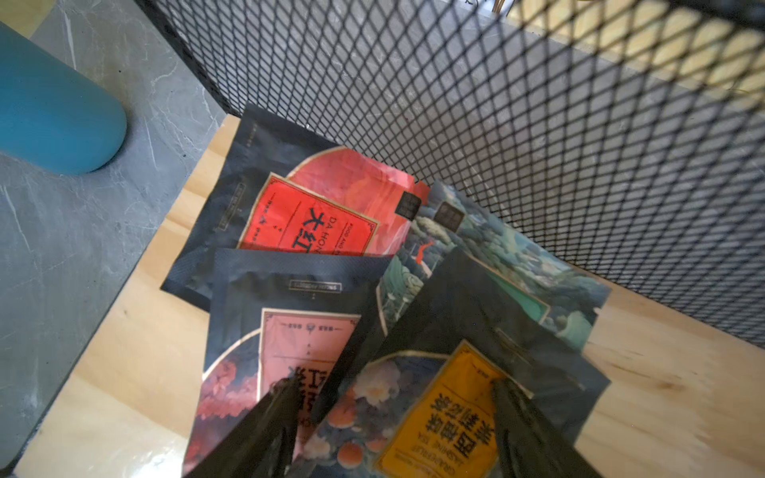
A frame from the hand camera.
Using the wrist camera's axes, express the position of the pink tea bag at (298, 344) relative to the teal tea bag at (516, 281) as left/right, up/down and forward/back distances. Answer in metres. 0.077 m to the left, then 0.021 m down, then 0.002 m back.
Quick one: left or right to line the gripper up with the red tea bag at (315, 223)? Left.
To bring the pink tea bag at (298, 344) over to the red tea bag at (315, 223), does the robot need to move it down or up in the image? Up.
